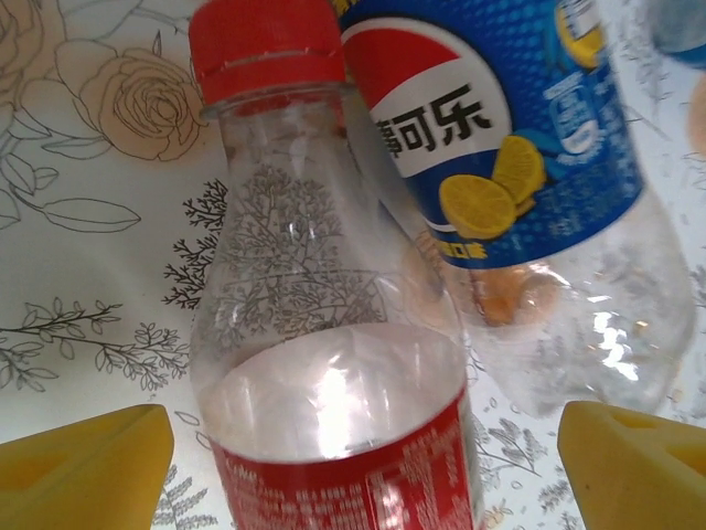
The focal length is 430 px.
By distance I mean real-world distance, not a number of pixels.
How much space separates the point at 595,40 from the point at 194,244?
10.5cm

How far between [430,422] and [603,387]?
66 millimetres

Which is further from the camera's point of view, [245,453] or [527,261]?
[527,261]

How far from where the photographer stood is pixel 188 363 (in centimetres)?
11.9

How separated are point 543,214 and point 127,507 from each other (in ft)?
0.334

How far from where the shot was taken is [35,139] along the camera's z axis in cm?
9.8

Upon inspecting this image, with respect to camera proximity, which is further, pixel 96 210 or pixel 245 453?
pixel 96 210

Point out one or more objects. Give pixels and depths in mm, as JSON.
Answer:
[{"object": "red-capped bottle", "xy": [331, 374], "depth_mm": 76}, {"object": "blue-labelled bottle", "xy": [517, 155], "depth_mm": 90}, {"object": "counter", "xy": [66, 275], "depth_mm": 104}]

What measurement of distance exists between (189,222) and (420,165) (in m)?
0.063

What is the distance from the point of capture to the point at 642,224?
0.102 metres

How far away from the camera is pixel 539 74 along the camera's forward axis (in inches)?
3.31

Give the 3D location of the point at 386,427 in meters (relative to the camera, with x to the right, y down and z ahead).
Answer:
(0.005, 0.029, 0.076)

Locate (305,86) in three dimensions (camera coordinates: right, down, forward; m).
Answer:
(-0.010, -0.033, 0.080)

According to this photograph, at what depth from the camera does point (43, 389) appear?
10.5 centimetres

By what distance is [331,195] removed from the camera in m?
0.085

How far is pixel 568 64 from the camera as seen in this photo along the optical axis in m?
0.085

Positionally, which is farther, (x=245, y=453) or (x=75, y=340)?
(x=75, y=340)

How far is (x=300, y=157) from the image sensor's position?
8.6 cm
